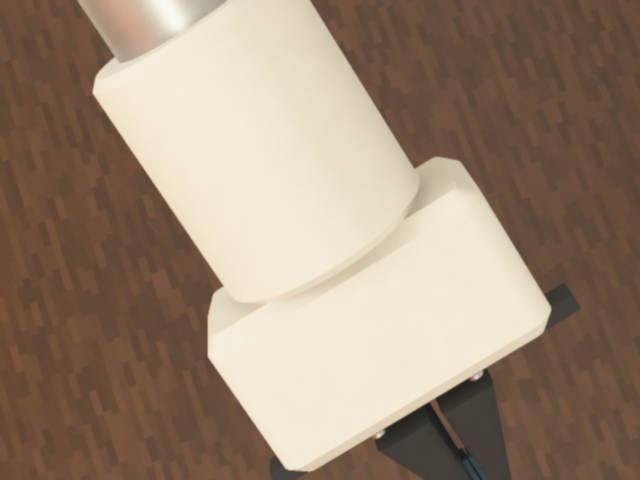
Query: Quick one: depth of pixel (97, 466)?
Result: Approx. 153 cm.
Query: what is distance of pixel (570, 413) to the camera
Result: Approx. 154 cm.
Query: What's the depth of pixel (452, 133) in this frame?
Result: Approx. 161 cm.
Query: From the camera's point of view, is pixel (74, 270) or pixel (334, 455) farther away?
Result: Pixel (74, 270).
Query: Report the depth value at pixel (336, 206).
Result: Approx. 41 cm.
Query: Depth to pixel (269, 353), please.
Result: Approx. 43 cm.
